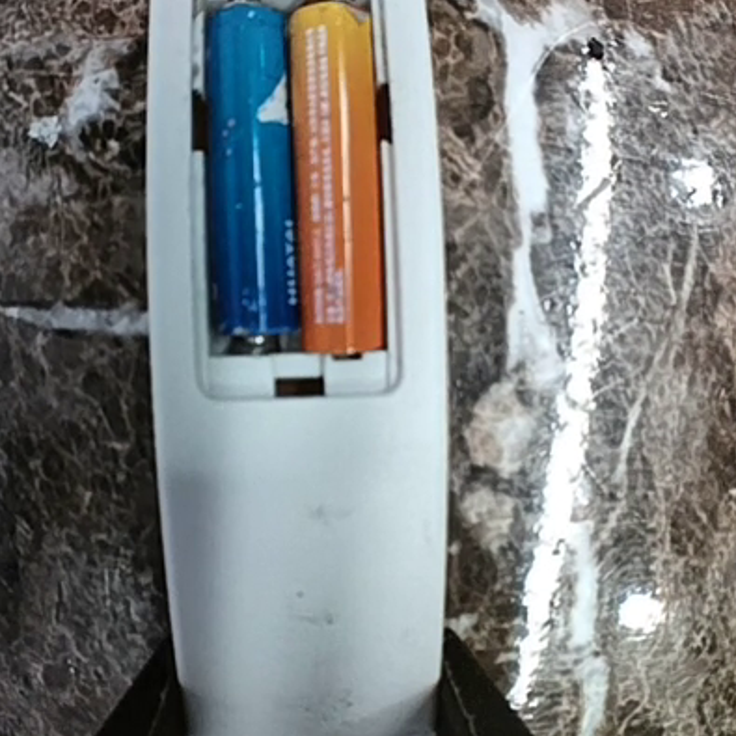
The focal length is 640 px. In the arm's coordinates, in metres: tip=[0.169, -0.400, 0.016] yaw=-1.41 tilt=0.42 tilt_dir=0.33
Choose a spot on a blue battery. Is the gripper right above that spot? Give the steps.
Blue battery: at (248, 185)
Going straight down, the gripper lands at: (312, 661)
Offset right in the picture ≈ -0.006 m
Offset up in the picture ≈ 0.071 m
Picture right, in the arm's axes = (cos(yaw), sin(yaw)) = (cos(-1.41), sin(-1.41)) = (0.160, -0.987)
Picture up, in the arm's axes = (-sin(yaw), cos(yaw)) = (0.987, 0.160)
Move = offset right × picture right + offset up × picture up = -0.006 × (0.160, -0.987) + 0.071 × (0.987, 0.160) = (0.069, 0.017) m
Goal = tip + move = (0.169, -0.400) + (0.069, 0.017) = (0.238, -0.383) m
Distance to move = √(0.069² + 0.017²) = 0.071 m
Lined up (within 0.02 m)? 0.071 ≥ 0.02, so no
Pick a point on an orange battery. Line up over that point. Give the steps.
Orange battery: at (340, 200)
Going straight down, the gripper lands at: (312, 661)
Offset right in the picture ≈ 0.005 m
Offset up in the picture ≈ 0.068 m
Picture right, in the arm's axes = (cos(yaw), sin(yaw)) = (cos(-1.41), sin(-1.41)) = (0.160, -0.987)
Picture up, in the arm's axes = (-sin(yaw), cos(yaw)) = (0.987, 0.160)
Move = offset right × picture right + offset up × picture up = 0.005 × (0.160, -0.987) + 0.068 × (0.987, 0.160) = (0.068, 0.006) m
Goal = tip + move = (0.169, -0.400) + (0.068, 0.006) = (0.237, -0.394) m
Distance to move = √(0.068² + 0.006²) = 0.068 m
Lined up before moving (within 0.02 m)? 0.068 ≥ 0.02, so no
